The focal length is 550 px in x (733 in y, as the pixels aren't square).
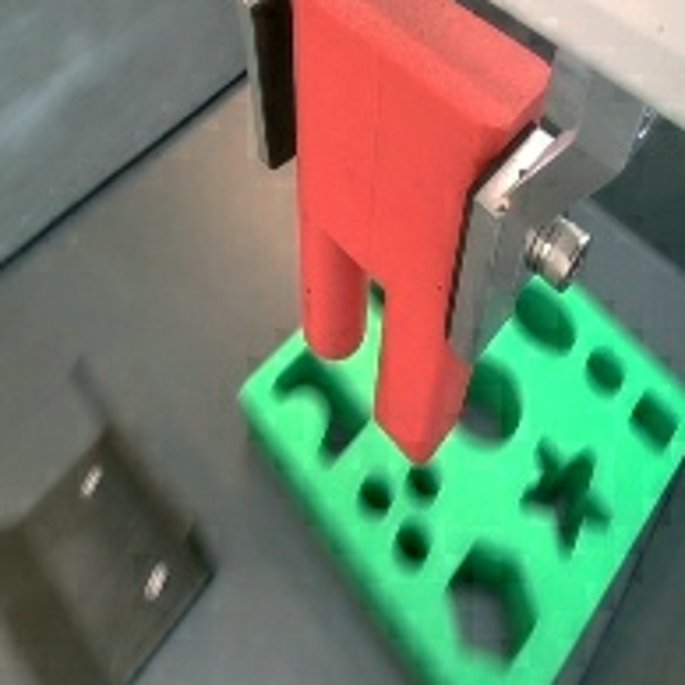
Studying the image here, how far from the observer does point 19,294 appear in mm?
468

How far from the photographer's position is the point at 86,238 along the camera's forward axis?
0.49 m

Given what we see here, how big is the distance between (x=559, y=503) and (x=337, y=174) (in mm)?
318

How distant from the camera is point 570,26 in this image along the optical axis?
71 millimetres

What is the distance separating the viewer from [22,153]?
479 mm

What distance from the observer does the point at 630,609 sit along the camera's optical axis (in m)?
0.36

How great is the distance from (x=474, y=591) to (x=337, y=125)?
0.991ft

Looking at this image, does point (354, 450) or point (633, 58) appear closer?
point (633, 58)

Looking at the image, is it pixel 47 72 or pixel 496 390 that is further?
pixel 47 72

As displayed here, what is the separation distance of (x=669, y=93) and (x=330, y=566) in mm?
346

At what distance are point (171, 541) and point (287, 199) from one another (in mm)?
255

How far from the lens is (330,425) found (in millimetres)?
417

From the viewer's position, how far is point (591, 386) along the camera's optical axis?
381mm

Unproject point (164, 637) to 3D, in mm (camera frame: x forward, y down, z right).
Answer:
(354, 141, -114)

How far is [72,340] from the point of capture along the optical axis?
17.73 inches

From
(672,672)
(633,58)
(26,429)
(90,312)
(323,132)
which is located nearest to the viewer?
(633,58)

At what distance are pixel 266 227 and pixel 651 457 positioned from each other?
0.34m

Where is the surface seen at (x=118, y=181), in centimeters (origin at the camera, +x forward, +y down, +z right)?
(52.3, -11.5, -21.3)

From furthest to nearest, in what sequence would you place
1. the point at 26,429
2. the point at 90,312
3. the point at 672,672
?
the point at 90,312 → the point at 26,429 → the point at 672,672

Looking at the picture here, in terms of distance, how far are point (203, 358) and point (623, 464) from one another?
1.026 ft

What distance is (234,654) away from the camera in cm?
35.6

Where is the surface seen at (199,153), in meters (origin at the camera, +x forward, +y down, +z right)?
(0.540, -0.139, -0.140)

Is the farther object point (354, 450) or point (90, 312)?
point (90, 312)
